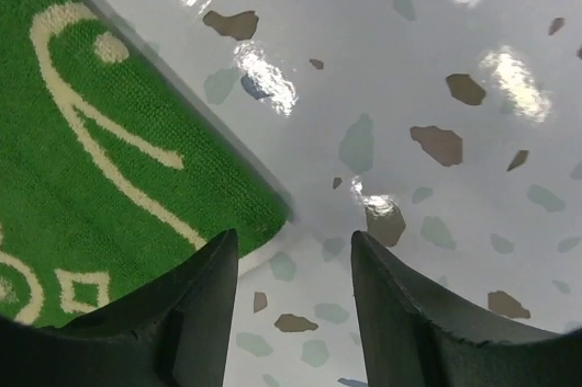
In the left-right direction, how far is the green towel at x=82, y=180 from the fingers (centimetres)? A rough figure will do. 9 centimetres to the left to line up with the green towel at x=82, y=180.
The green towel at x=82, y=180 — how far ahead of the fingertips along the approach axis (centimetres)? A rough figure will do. Estimated 4 centimetres.
